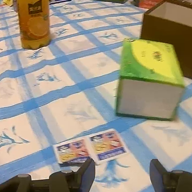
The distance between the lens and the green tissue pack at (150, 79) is 11 inches.
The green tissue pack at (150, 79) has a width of 4 inches.
